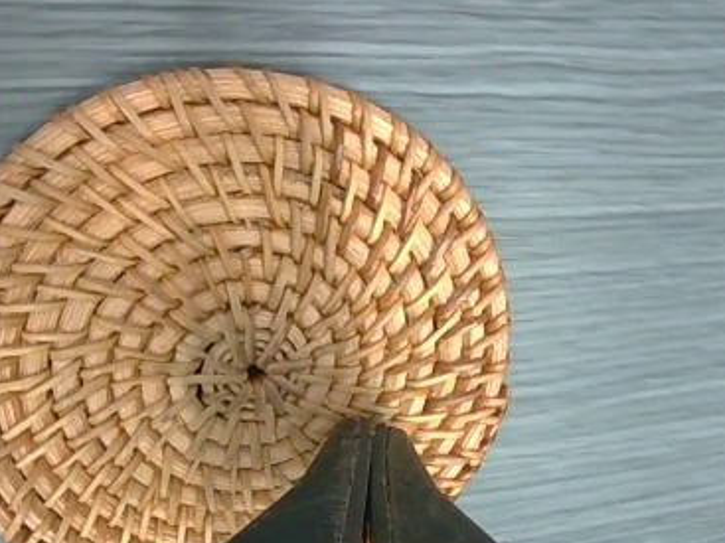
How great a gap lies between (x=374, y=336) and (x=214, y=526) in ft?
0.153

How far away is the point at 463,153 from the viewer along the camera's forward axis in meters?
0.146

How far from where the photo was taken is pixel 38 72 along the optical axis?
0.413 feet

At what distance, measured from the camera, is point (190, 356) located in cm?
13.6

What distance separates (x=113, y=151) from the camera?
12.6cm

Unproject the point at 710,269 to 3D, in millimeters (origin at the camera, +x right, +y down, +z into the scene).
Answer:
(75, 0, 166)

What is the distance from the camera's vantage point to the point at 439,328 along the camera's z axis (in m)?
0.143

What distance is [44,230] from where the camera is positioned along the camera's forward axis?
4.97 inches

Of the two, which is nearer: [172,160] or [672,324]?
[172,160]

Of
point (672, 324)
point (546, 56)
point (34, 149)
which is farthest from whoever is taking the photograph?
point (672, 324)

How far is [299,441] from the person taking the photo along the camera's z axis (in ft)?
0.467

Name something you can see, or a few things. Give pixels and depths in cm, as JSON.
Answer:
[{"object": "woven coaster", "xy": [218, 314], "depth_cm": 13.6}]

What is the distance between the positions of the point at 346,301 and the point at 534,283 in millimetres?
42

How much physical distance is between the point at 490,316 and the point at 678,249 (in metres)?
0.048

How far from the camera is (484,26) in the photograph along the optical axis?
141 millimetres

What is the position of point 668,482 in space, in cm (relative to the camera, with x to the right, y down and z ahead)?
(7.3, 5.0, 17.9)

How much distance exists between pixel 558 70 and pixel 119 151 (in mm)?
80
